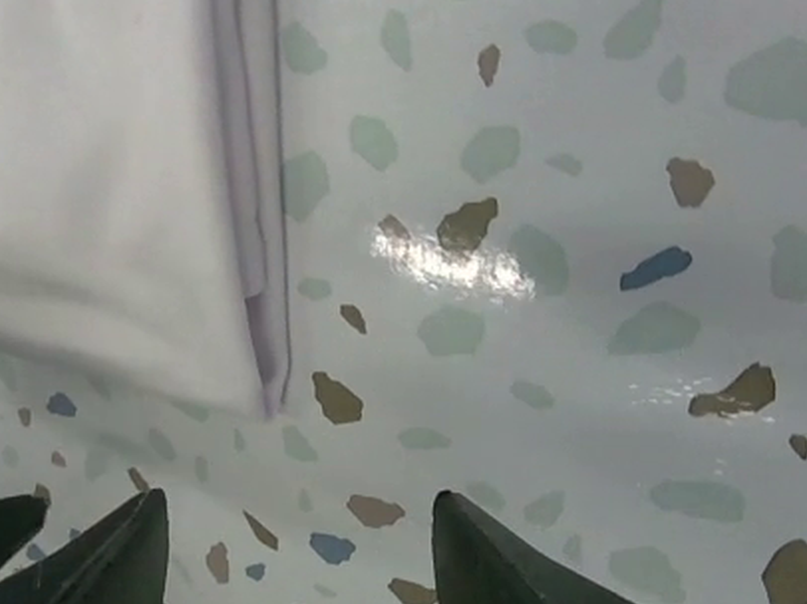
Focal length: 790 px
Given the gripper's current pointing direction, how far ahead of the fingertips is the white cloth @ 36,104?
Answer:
140 mm
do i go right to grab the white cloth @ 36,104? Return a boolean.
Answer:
false
